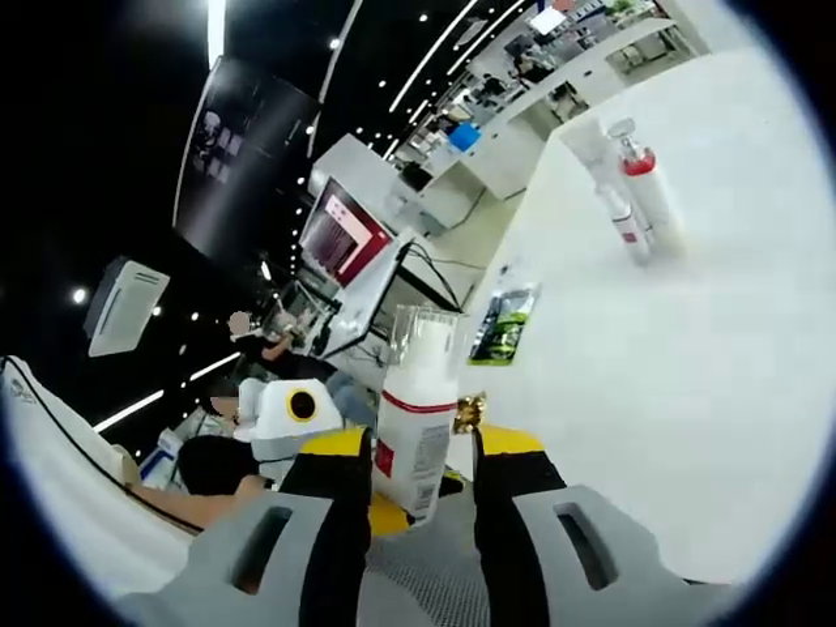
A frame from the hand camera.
Is the breadth of the red-banded bottle smaller than 10 millimeters? (Y/N) N
How far from the camera would you say the red-banded bottle is? 99 millimeters
